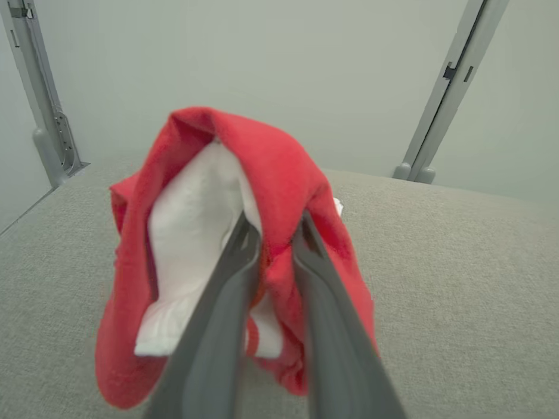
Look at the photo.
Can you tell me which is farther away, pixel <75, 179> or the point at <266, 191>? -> pixel <75, 179>
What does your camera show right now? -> My dark gripper jaws are holding up a crumpled red and white piece of fabric above a plain grey surface.
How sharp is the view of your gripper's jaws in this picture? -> Blurry and out of focus
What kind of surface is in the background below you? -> It is a plain, speckled greyish surface with pale panels standing behind it.
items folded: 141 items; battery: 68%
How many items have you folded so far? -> I have folded 141 items so far.
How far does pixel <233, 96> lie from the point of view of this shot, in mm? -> 734 mm
